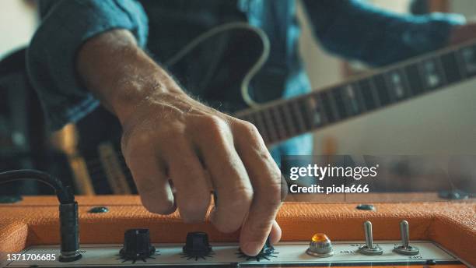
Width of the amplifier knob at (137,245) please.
2.3 cm

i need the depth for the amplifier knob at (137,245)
44.7 cm

